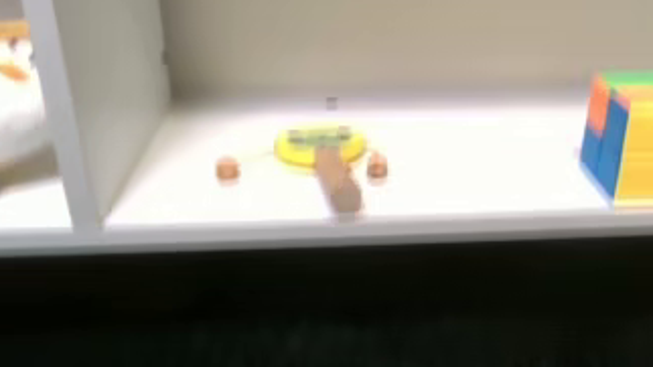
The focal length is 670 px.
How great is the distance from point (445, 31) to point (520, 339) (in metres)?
0.21

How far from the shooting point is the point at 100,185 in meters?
0.31

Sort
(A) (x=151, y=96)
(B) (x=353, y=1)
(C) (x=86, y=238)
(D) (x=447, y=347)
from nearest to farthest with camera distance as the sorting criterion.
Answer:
(C) (x=86, y=238) → (D) (x=447, y=347) → (A) (x=151, y=96) → (B) (x=353, y=1)

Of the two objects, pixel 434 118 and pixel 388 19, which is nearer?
pixel 434 118

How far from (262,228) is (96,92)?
9.8 cm

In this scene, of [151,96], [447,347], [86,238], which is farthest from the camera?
[151,96]

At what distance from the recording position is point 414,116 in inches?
16.47

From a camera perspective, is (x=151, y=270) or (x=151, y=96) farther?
(x=151, y=270)

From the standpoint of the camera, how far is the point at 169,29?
1.482 ft

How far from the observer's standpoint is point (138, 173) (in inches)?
14.11

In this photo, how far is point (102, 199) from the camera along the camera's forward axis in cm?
31.2

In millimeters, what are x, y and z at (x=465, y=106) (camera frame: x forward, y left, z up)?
(430, -91, 50)

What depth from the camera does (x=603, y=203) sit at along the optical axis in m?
0.31

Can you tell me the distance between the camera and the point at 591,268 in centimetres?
42.8

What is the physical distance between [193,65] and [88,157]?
0.18 meters

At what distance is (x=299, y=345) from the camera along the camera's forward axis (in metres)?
0.37

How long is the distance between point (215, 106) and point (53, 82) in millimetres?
169

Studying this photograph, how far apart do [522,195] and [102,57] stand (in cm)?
21.1

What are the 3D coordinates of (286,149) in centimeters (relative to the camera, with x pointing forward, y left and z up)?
(36.3, 2.1, 1.8)

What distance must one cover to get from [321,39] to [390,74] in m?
0.05

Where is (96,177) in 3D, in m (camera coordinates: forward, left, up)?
(0.305, 0.103, 0.002)

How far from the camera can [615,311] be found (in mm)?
386

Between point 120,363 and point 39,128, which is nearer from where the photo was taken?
point 39,128
